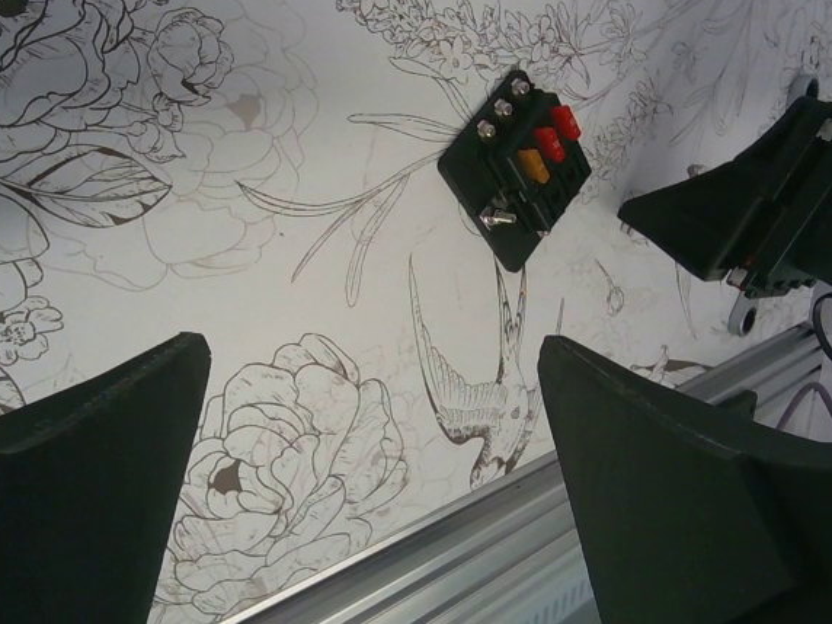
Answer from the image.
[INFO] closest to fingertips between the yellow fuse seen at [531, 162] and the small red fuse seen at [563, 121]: the yellow fuse
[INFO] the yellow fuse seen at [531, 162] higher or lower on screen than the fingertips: higher
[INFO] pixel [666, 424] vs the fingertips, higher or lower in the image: lower
